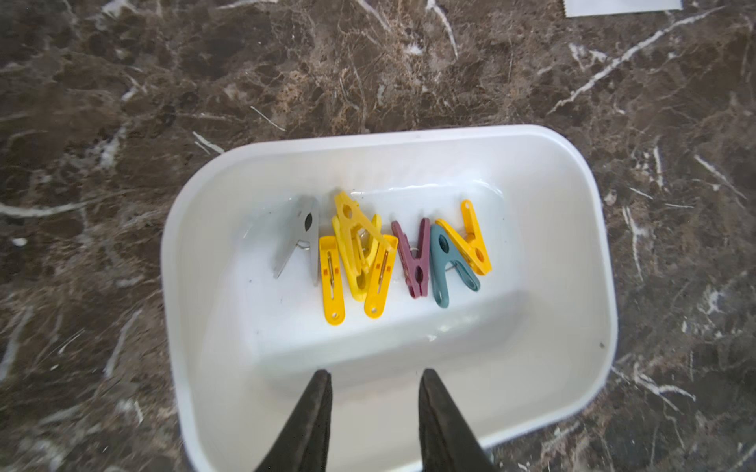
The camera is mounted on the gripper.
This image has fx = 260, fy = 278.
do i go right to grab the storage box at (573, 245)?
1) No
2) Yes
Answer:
2
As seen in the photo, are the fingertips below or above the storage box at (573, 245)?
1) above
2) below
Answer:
2
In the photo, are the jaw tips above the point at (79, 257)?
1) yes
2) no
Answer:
2
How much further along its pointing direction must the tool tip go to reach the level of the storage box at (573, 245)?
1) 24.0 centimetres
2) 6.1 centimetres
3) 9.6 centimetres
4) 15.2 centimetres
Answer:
3
